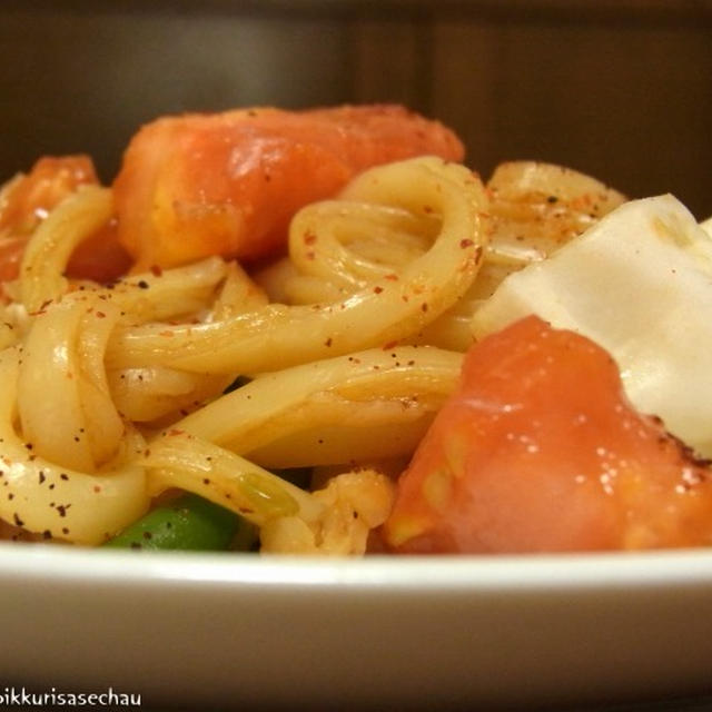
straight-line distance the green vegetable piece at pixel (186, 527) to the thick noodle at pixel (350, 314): 3.9 cm
